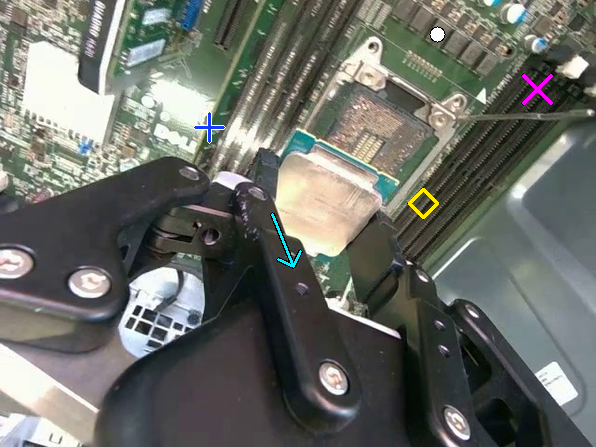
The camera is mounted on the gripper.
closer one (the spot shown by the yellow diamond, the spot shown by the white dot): The spot shown by the white dot.
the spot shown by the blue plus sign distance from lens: 182 mm.
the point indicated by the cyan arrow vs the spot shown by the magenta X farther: The spot shown by the magenta X.
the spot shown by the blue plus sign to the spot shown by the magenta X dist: 171 mm.
